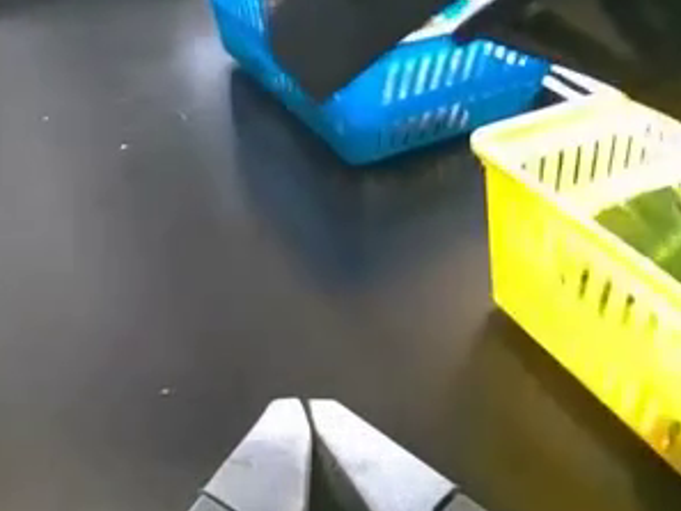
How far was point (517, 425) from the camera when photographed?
0.21 m

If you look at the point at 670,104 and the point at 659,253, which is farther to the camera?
the point at 659,253

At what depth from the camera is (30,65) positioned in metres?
0.38

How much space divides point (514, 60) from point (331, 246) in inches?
4.32

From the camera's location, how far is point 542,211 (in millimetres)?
202

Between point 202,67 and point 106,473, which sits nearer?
point 106,473

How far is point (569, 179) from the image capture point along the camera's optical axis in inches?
9.55

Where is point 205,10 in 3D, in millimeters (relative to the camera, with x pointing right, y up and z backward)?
(-81, 144, -442)

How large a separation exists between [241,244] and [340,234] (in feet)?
0.12

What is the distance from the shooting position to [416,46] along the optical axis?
27.5cm

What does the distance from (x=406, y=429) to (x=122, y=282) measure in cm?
10.9

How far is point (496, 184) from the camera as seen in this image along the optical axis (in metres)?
0.21

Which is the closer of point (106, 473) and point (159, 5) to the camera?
point (106, 473)

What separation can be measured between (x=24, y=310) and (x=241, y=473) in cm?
18.6

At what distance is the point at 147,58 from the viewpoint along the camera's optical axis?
38.8 cm

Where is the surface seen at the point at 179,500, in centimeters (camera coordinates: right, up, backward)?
(-4.2, -6.3, -18.5)

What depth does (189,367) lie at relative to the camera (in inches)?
8.69
